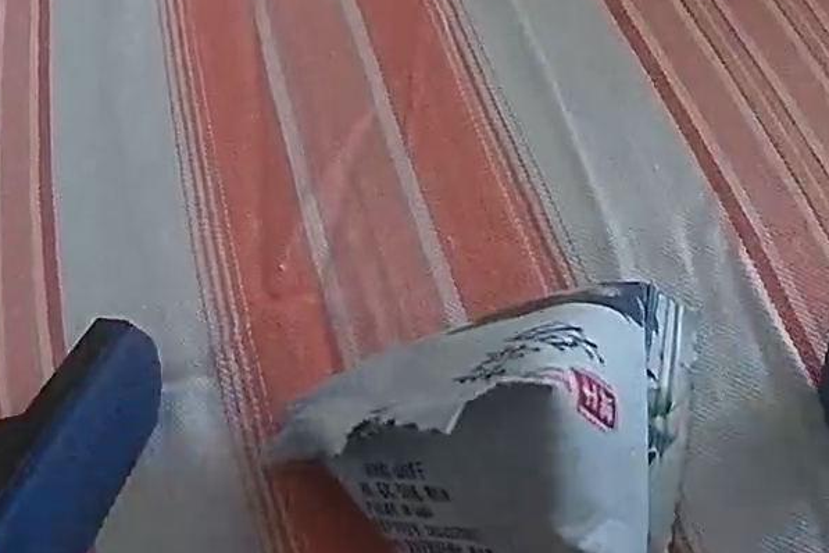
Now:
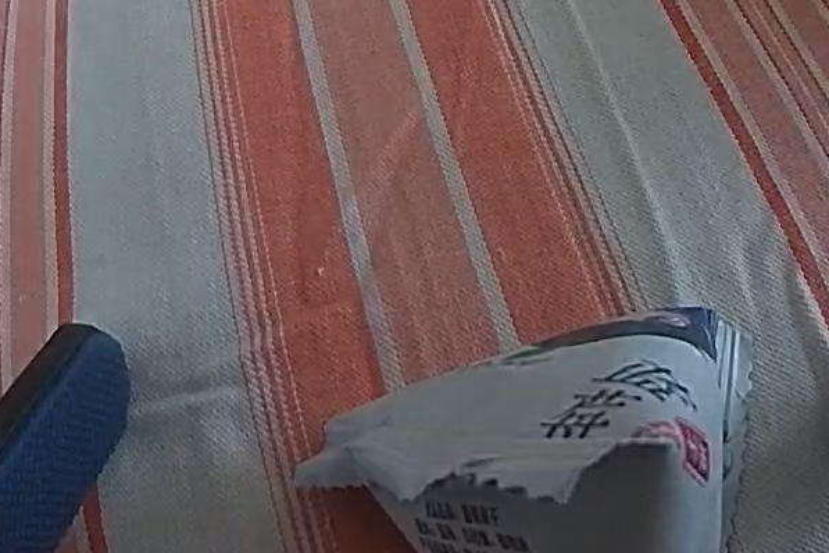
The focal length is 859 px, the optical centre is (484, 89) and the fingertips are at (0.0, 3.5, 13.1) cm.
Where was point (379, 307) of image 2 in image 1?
[338, 295]
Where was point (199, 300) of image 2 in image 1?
[173, 298]
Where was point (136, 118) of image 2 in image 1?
[113, 135]
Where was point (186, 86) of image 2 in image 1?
[158, 102]
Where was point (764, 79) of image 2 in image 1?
[704, 65]
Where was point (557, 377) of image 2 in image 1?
[482, 342]
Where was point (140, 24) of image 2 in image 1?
[116, 48]
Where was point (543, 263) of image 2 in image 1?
[490, 246]
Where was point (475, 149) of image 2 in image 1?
[425, 143]
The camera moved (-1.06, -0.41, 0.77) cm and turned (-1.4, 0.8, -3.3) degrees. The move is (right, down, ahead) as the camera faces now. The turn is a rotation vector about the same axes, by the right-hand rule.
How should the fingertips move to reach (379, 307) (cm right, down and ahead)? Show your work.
In image 1: (338, 295)
Lens distortion: small
Corrected for the turn = (338, 295) rotated by (1.4, -0.8, 3.3) degrees = (315, 264)
Shift in x = 315 - 379 = -64 px
Pixels from centre = 315 - 484 = -169 px
Depth = (focal length * move right - pixels from centre * move ahead) / shift = (859 * (-1.06) - (-169) * 0.77) / (-64) = (-910.54 - (-130.13)) / (-64) = -780.41 / (-64) = 12.2 cm
Right of the camera = (x - centre x) * depth / focal length = (379 - 484) * 12.2 / 859 = -1.5 cm
Down from the camera = (y - centre y) * depth / focal length = (307 - 89) * 12.2 / 859 = 3.1 cm
From the fingertips = (right, down, depth) - fingertips = (-1.5, 3.1, 12.2) - (0.0, 3.5, 13.1) = (-1.5, -0.4, -0.9) cm
Is that point where the fingertips would close? yes
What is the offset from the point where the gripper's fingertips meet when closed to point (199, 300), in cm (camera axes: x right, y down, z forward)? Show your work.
In image 1: (173, 298)
Lens distortion: too large to triangulate
Estimated depth ~ 11.9 cm
Right of the camera ~ -4.2 cm
Down from the camera ~ 3.1 cm
From the fingertips = (right, down, depth) - fingertips = (-4.2, 3.1, 11.9) - (0.0, 3.5, 13.1) = (-4.2, -0.4, -1.2) cm
Is that point where the fingertips would close? maybe
